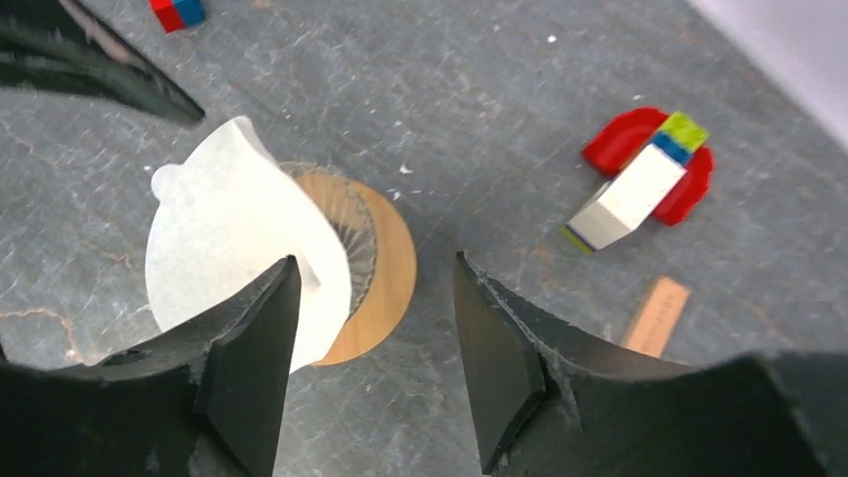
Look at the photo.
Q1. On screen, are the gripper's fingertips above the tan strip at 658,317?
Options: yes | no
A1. yes

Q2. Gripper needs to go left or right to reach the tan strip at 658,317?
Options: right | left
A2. right

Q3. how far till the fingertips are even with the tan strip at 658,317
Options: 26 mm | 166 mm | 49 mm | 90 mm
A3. 90 mm

